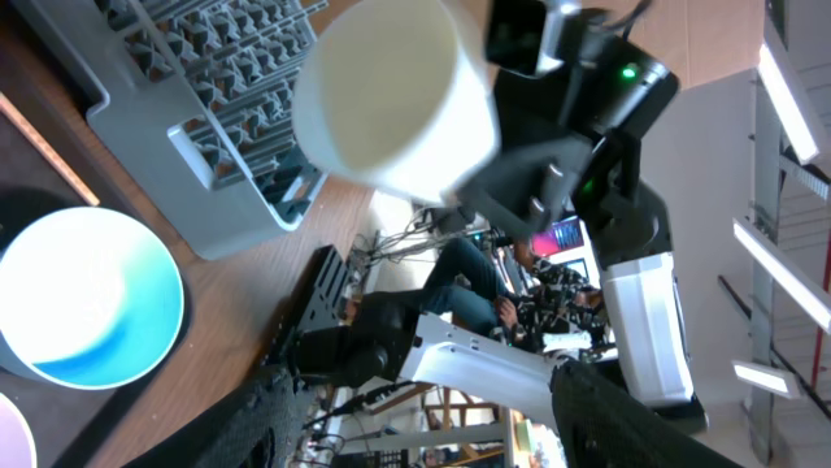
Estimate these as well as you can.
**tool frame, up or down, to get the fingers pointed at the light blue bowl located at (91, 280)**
down

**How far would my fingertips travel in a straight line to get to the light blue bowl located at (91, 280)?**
~32.3 centimeters

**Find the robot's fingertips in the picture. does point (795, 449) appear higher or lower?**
lower

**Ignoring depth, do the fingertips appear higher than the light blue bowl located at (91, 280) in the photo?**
no

